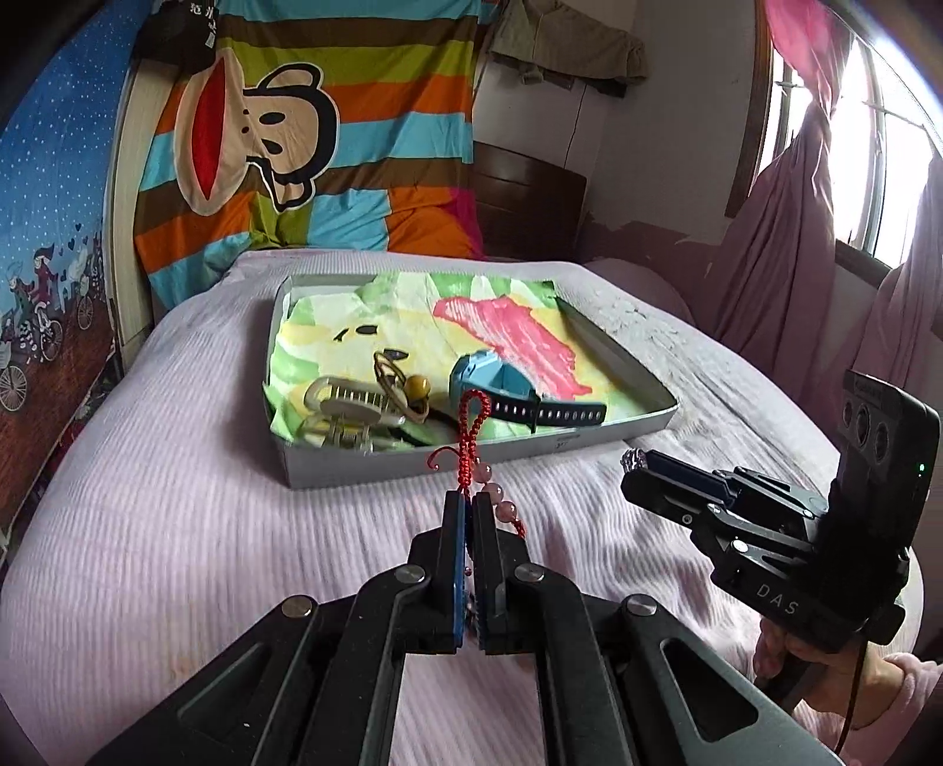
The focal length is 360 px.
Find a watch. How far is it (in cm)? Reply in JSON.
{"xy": [515, 400], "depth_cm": 23.0}
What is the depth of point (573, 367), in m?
0.382
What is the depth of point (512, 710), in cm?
11.7
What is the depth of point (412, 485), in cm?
21.0
